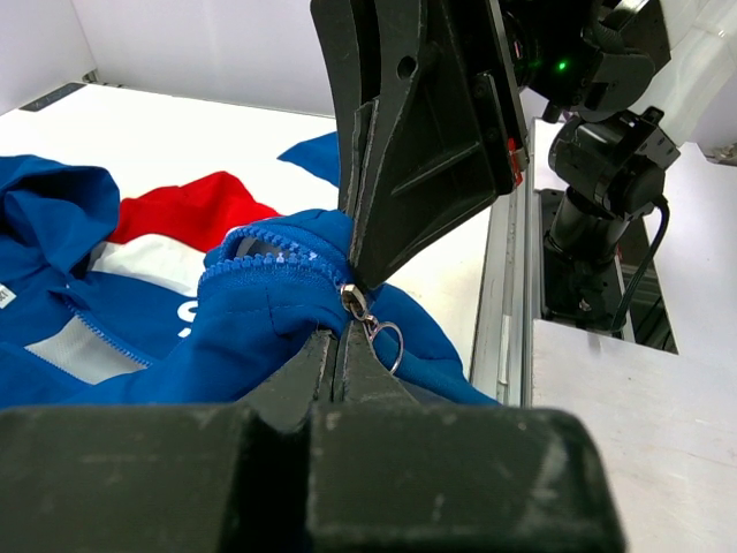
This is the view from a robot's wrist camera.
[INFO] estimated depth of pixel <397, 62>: 0.161 meters
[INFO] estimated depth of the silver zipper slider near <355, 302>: 0.150 meters
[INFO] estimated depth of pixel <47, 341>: 0.361 meters
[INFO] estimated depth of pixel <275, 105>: 0.742 meters
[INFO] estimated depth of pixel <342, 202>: 0.169 meters
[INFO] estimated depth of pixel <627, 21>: 0.248 meters
